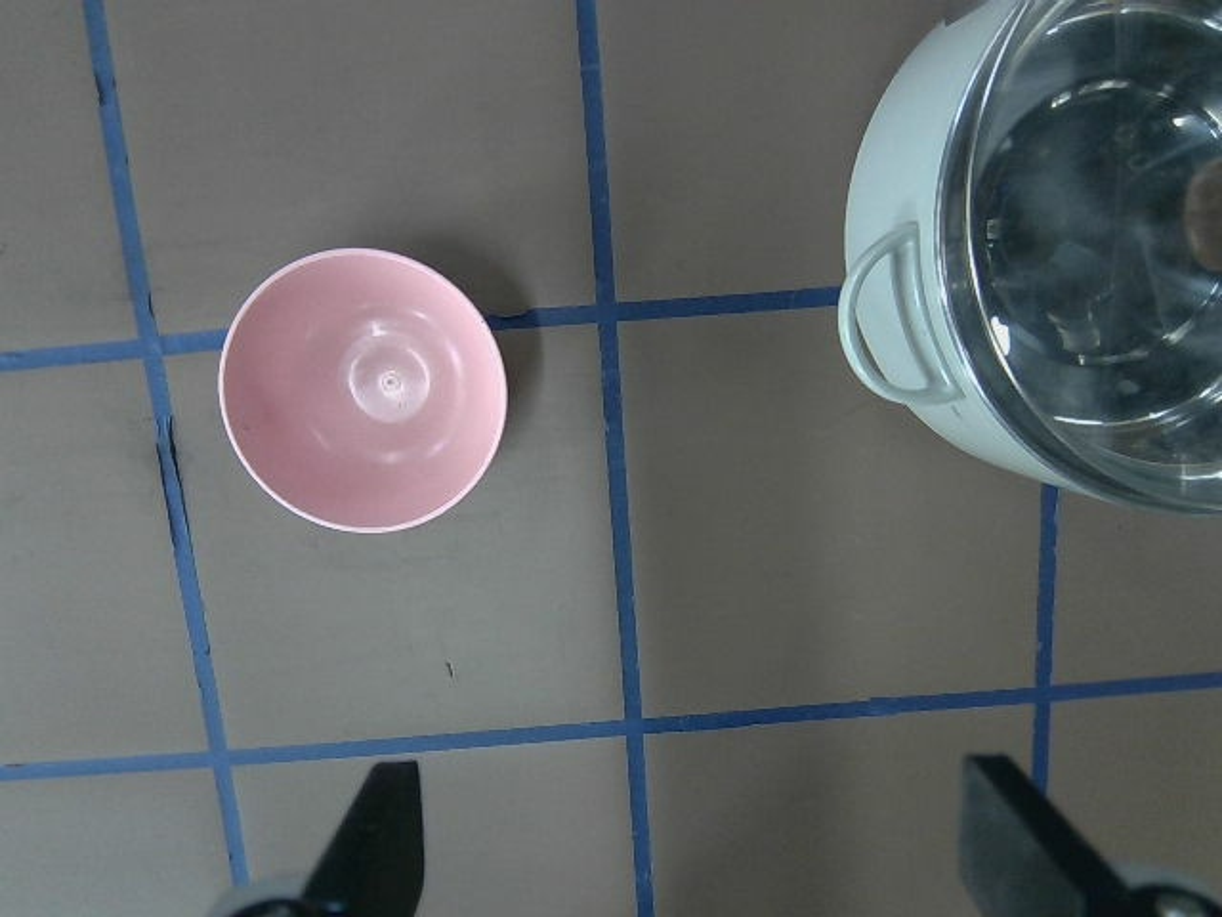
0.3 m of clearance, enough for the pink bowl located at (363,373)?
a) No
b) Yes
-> b
